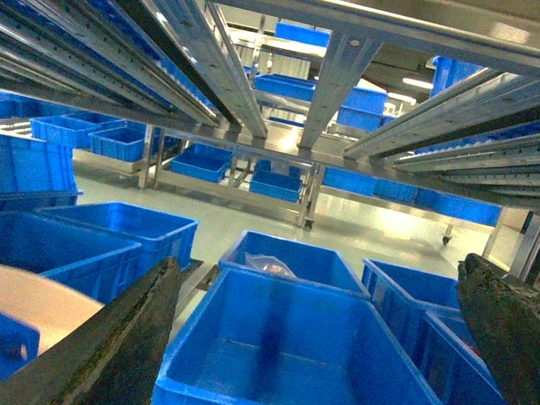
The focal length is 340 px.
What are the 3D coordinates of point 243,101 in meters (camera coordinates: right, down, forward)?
(-0.060, -0.194, 0.605)

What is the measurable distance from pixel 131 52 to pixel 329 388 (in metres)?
0.684

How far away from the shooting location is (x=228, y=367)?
662mm

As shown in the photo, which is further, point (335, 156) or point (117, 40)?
point (335, 156)

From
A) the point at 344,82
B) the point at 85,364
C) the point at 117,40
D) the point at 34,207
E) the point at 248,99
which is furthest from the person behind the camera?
the point at 34,207

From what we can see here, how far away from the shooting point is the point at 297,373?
0.689 m

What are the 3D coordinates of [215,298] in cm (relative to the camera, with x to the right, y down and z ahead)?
(-11.4, 16.3, 62.6)

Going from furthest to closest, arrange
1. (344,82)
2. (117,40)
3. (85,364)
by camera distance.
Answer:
(117,40)
(344,82)
(85,364)

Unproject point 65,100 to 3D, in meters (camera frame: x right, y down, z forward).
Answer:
(-0.672, -0.348, 1.069)

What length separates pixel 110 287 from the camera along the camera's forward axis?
2.239ft

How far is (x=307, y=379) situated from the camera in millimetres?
678

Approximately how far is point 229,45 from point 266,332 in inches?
22.98

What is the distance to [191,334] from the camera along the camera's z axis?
47.4 centimetres

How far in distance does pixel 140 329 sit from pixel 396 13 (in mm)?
219

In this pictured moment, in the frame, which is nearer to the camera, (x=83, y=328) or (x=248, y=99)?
(x=83, y=328)

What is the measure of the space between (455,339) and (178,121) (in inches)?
37.73

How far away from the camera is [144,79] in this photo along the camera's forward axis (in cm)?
58.2

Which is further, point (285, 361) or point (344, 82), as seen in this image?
point (285, 361)

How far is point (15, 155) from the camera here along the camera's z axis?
2.970 ft

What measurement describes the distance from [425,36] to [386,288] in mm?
819

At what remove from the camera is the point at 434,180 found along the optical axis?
3.406 ft

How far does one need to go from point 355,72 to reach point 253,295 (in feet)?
1.751

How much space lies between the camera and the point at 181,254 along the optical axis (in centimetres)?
104.6
